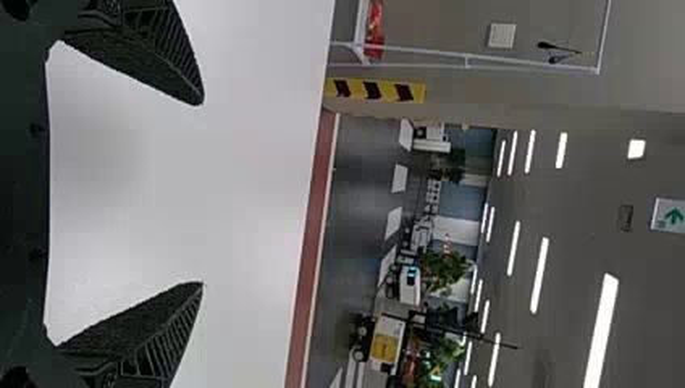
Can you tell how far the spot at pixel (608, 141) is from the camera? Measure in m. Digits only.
4.07
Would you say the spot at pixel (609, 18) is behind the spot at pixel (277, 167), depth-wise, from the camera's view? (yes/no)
Yes
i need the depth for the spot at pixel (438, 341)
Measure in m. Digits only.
10.37
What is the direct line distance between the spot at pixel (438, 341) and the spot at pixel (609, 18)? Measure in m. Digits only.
10.27
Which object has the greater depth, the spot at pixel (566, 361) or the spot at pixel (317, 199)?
spot at pixel (566, 361)
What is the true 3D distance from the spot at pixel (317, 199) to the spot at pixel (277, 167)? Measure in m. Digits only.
2.61
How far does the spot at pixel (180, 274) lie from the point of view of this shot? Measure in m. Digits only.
0.30
